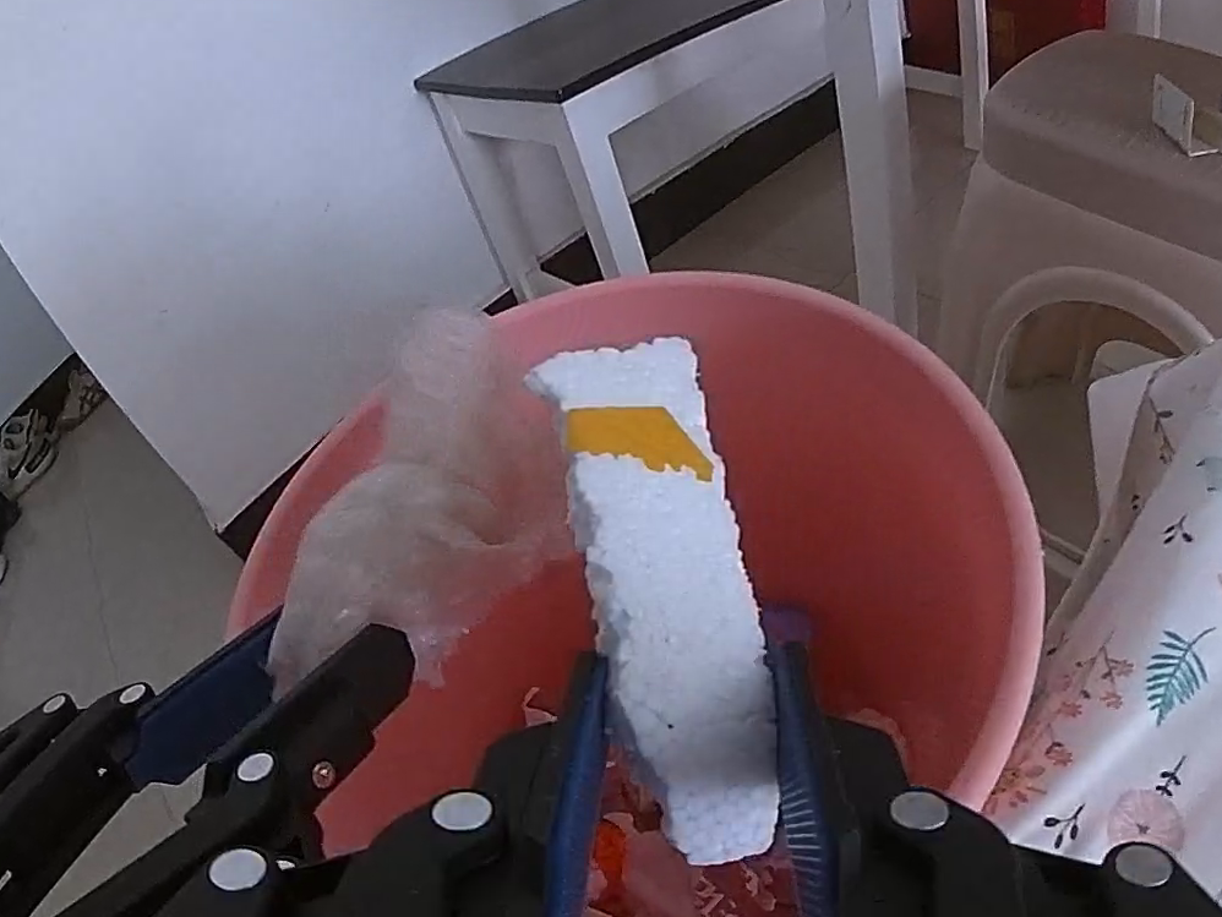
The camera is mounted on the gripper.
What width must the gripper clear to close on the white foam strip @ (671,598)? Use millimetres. 26 mm.
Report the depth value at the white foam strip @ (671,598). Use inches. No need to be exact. 5 in.
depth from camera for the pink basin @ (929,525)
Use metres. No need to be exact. 0.20 m.
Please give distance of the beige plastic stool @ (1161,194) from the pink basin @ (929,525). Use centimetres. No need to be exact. 30 cm.
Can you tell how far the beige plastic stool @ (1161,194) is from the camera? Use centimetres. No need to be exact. 34 cm.
